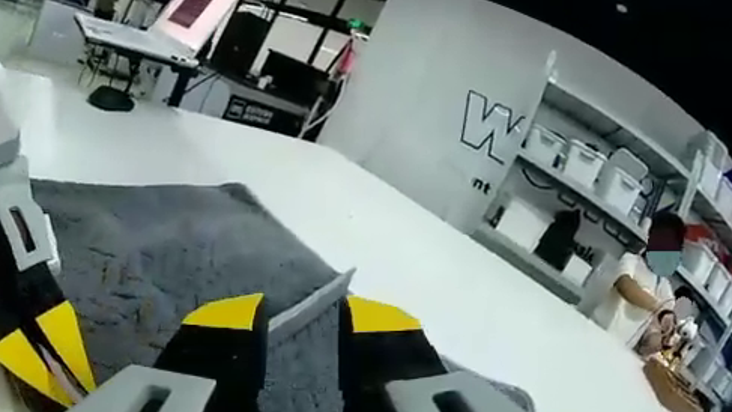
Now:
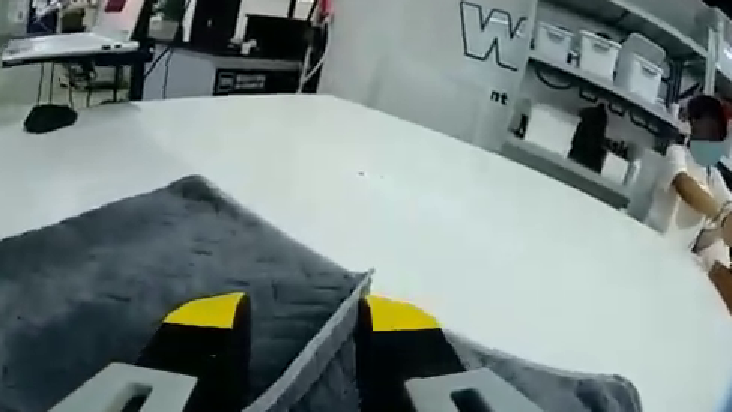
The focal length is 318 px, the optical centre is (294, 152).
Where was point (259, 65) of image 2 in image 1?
[270, 102]
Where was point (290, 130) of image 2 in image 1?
[299, 169]
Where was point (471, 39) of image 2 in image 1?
[470, 127]
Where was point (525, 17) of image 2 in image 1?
[524, 117]
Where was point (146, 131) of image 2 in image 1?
[189, 137]
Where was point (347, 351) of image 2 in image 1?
[332, 311]
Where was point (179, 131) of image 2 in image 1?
[216, 145]
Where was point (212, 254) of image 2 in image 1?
[253, 236]
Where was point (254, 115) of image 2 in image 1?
[271, 149]
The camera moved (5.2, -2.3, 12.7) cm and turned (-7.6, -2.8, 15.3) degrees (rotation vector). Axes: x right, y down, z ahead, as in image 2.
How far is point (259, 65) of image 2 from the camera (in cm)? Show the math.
Match in image 1: (270, 102)
Lens distortion: small
Corrected for the turn = (270, 102) rotated by (7.6, 2.8, -15.3) degrees = (267, 65)
Shift in x = 267 − 259 = 8 px, too small to triangulate
Depth ≈ 239.2 cm
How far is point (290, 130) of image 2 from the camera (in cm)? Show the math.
Match in image 1: (299, 169)
Lens distortion: small
Corrected for the turn = (299, 169) rotated by (7.6, 2.8, -15.3) degrees = (313, 123)
Shift in x = 313 − 290 = 23 px
Pixels from centre = 313 − 294 = 19 px
Depth = (focal length × move right − pixels from centre × move ahead) / shift = (318 × 5.2 − 19 × 12.7) / 23 = (1653.6 − 241.3) / 23 = 1412.3 / 23 = 61.4 cm
